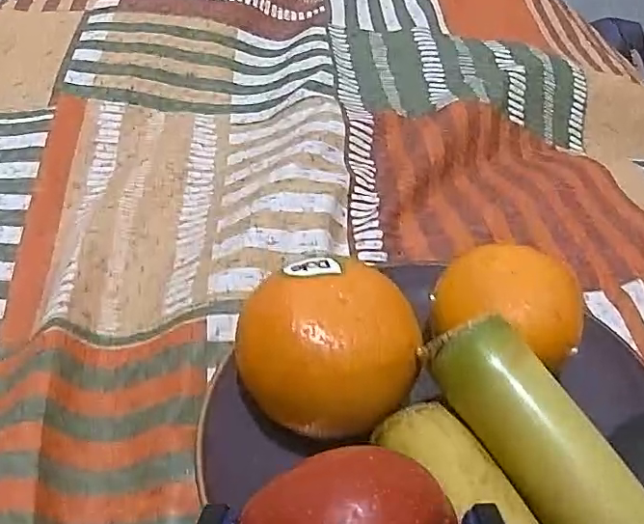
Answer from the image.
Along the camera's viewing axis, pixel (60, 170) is 12.8 in out.
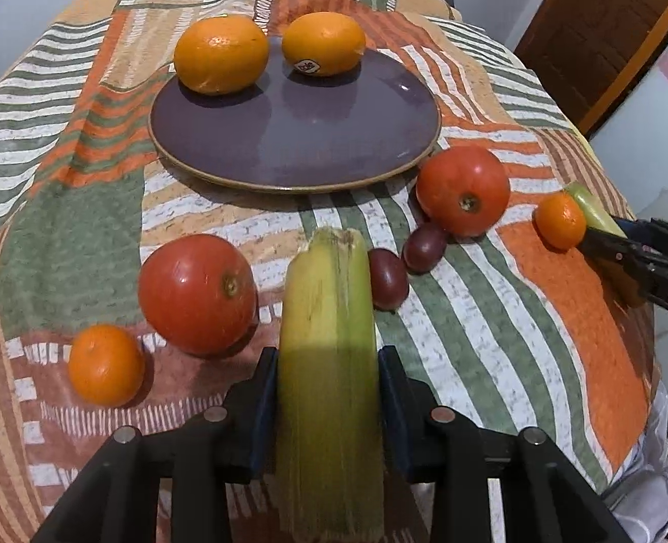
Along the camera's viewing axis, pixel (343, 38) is 6.9 in out.
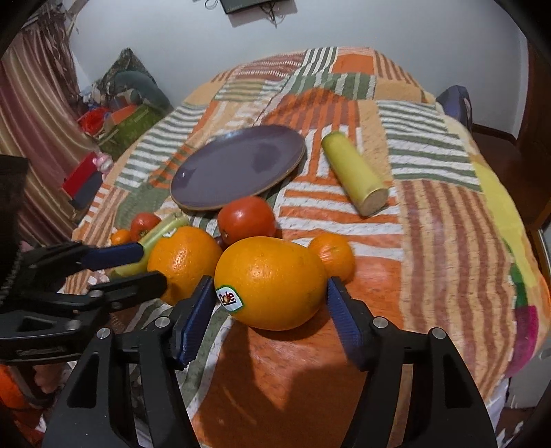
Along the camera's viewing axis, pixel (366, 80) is 13.9 in out.
